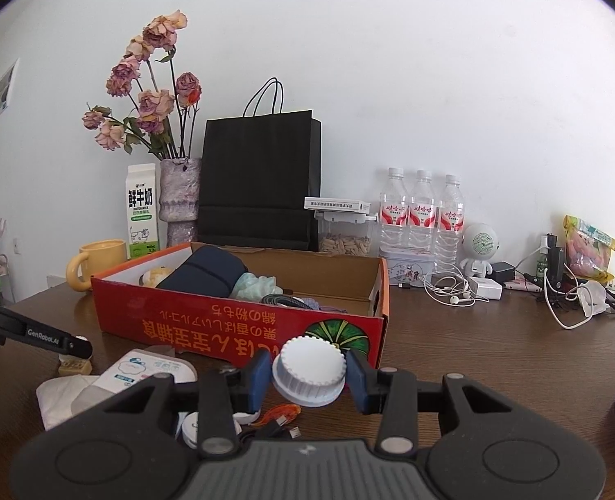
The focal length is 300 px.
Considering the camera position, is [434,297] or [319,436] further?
[434,297]

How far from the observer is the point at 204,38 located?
27.02 inches

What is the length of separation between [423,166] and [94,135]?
1.046m

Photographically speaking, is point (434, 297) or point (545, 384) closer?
point (545, 384)

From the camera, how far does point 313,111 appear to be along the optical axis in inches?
26.29

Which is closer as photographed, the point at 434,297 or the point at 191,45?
the point at 434,297

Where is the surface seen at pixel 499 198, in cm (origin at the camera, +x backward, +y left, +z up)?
(-60.1, -44.4, 13.1)

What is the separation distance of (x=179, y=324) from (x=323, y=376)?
0.196m

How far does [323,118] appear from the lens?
0.666 metres

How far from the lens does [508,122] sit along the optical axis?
1.849 ft

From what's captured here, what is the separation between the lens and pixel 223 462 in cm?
4.5

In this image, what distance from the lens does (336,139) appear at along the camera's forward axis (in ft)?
2.194

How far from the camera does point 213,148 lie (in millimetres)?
626

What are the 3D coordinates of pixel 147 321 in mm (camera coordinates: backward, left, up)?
(-278, 167, -70)

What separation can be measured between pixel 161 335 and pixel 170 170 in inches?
18.70

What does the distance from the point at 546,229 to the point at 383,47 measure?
1.932ft

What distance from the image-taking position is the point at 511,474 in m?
0.035
